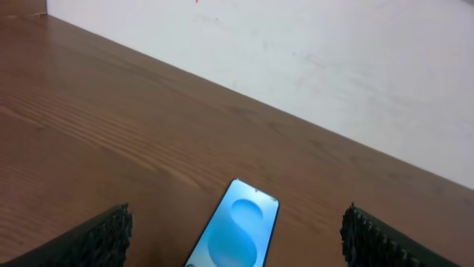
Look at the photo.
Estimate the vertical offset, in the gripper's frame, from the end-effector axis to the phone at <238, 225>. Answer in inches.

5.9 down

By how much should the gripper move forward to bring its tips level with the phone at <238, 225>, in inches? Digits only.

5.3

